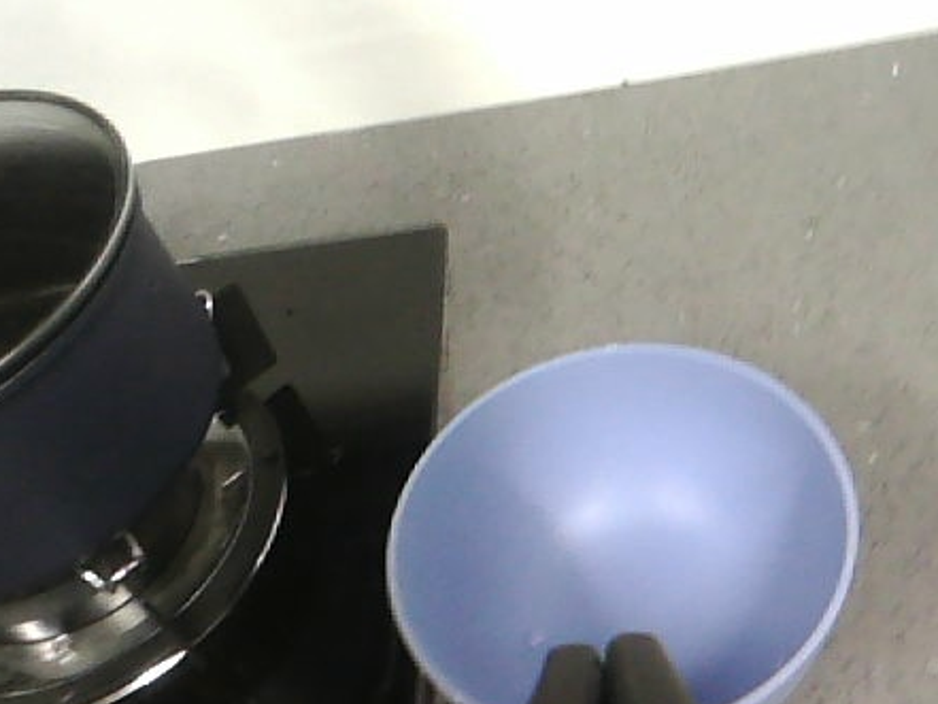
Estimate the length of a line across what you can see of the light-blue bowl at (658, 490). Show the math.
True size ≈ 14.5 cm
Opposite edges: (392, 533), (856, 546)
Size in pixels = √((856 - 392)² + (546 - 533)²) = 464 px
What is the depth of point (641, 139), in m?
0.562
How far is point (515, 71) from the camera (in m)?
0.596
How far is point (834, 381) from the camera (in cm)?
44.3
